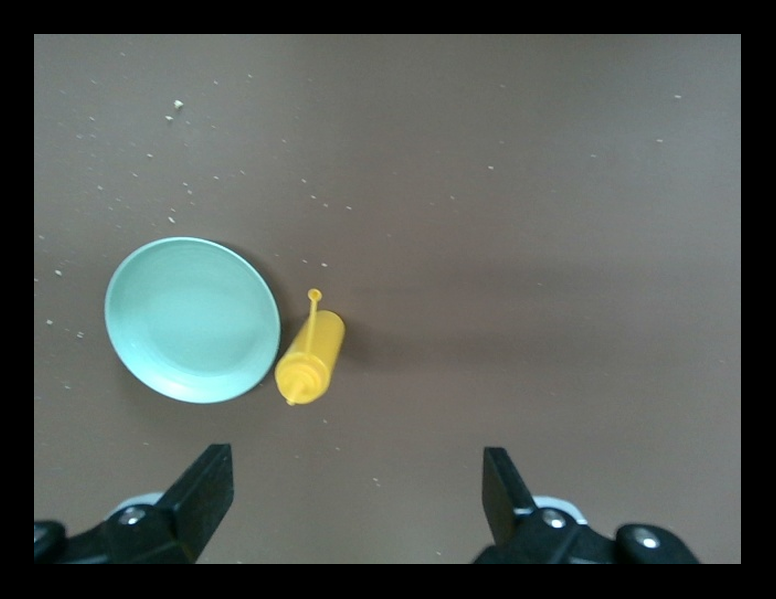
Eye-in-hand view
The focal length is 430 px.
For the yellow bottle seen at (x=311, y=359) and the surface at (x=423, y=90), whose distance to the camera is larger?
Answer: the surface at (x=423, y=90)
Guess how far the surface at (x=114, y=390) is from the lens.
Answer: about 21.1 inches
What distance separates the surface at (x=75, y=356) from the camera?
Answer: about 20.6 inches
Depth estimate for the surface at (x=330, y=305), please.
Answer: about 20.0 inches
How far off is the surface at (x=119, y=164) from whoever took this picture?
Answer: about 18.3 inches
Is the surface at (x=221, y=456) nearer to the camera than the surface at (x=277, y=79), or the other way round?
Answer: the surface at (x=221, y=456)
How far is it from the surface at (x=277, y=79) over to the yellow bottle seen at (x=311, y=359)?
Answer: about 11.7 inches
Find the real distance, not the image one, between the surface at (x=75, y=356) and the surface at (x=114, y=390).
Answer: about 2.4 inches
